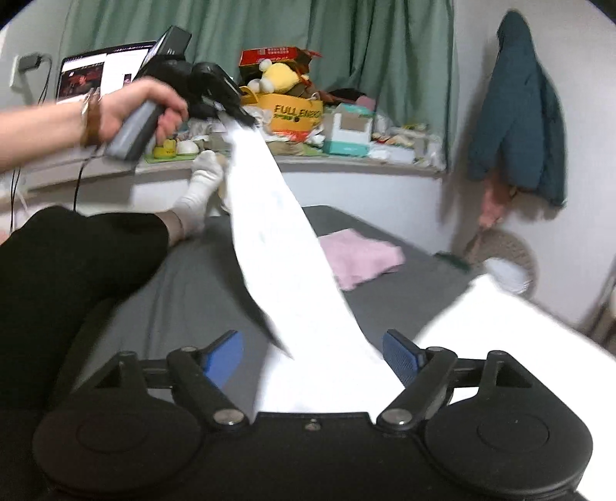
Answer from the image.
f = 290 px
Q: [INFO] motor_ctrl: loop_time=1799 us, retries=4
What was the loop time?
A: The loop time was 1799 us.
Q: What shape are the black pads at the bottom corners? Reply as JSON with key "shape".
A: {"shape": "round"}
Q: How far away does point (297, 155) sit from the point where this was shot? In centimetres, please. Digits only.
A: 77.1
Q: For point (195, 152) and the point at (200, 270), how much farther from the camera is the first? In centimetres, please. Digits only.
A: 17.9
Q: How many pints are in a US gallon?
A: There are 8 pints in a US gallon.
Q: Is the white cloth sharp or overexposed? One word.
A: Overexposed
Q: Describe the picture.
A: A hand holding a black device with white cloth hanging from it is seen over a bed, with a cluttered ledge, curtains and a hanging jacket behind.
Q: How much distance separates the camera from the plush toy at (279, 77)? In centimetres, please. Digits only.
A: 96.5
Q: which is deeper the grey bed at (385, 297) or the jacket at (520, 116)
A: jacket
